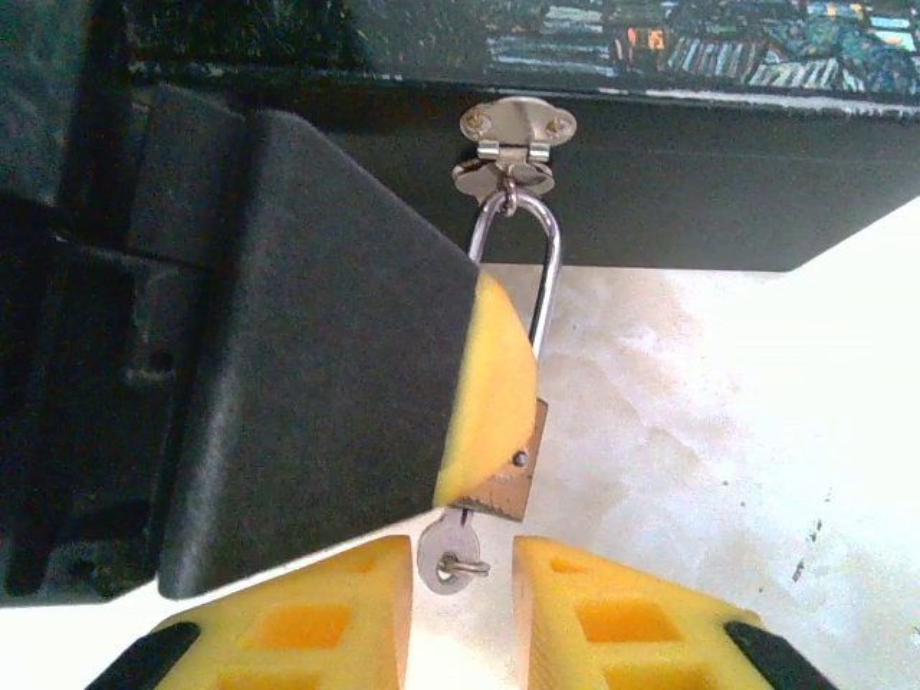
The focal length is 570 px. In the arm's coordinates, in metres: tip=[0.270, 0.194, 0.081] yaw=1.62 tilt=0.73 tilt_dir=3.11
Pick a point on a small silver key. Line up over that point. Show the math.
Small silver key: at (449, 554)
Going straight down, the gripper lands at: (457, 556)
Offset right in the image ≈ -0.002 m
Offset up in the image ≈ 0.000 m
Image right, in the arm's axes = (cos(yaw), sin(yaw)) = (cos(1.62), sin(1.62)) = (-0.049, 0.999)
Image up, in the arm's axes = (-sin(yaw), cos(yaw)) = (-0.999, -0.049)
Move = offset right · image right + offset up · image up = -0.002 · (-0.049, 0.999) + 0.000 · (-0.999, -0.049) = (0.000, -0.002) m
Target = tip + move = (0.270, 0.194) + (0.000, -0.002) = (0.270, 0.192) m
Distance to move = √(0.000² + (-0.002)²) = 0.002 m
Lined up to begin with (within 0.02 m)? 0.002 < 0.02, so yes
